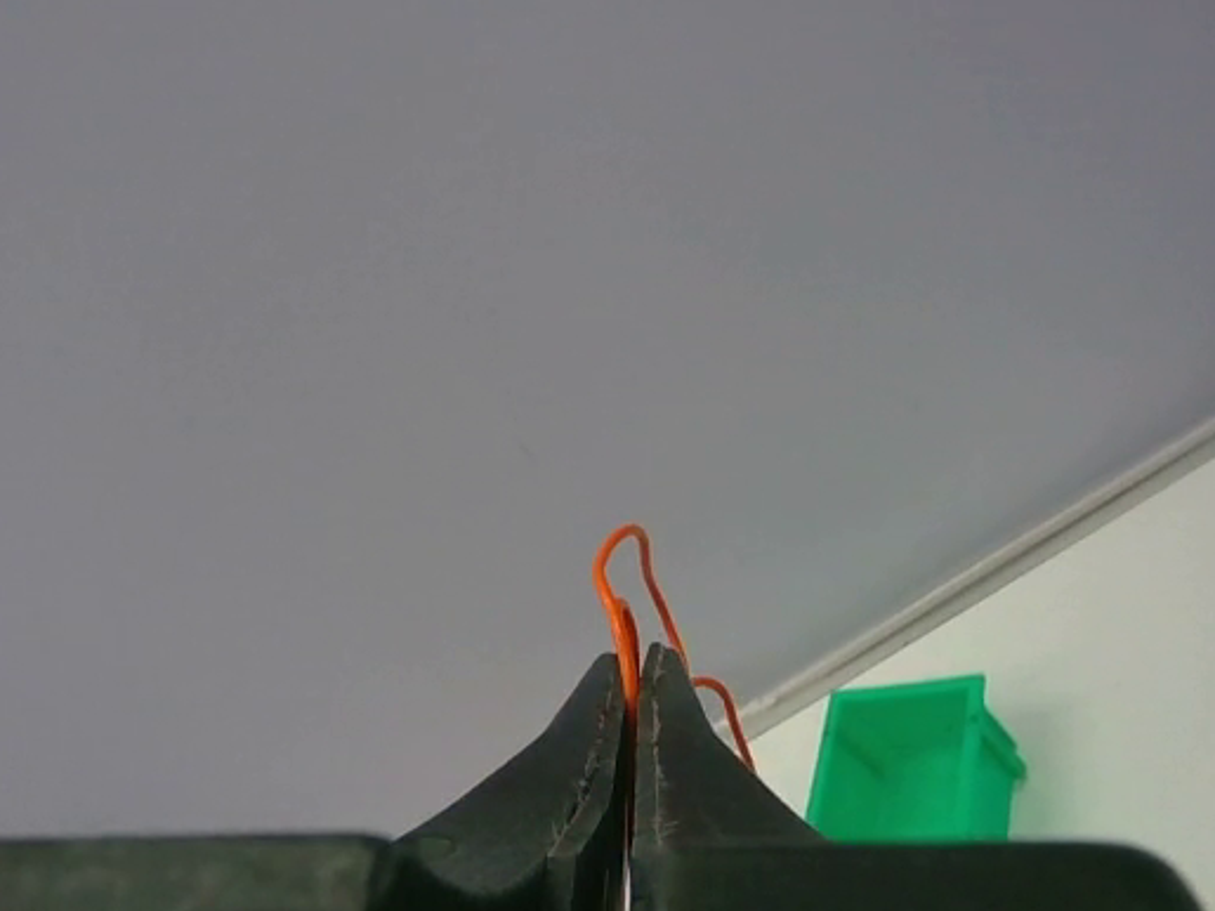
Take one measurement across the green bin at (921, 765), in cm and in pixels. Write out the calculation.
Actual size ≈ 13.2 cm
Opposite edges: (820, 761), (1018, 756)
Size in pixels = √((1018 − 820)² + (761 − 756)²) = 198 px
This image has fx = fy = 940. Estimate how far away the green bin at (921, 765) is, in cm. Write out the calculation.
Depth = focal length × actual size / size in pixels = 940 × 13.2 / 198 = 62.7 cm
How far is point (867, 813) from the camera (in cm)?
67.3
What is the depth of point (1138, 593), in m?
0.67
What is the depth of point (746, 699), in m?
0.86
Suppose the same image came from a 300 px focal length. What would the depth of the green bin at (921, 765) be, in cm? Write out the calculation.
Depth = focal length × actual size / size in pixels = 300 × 13.2 / 198 = 20.0 cm
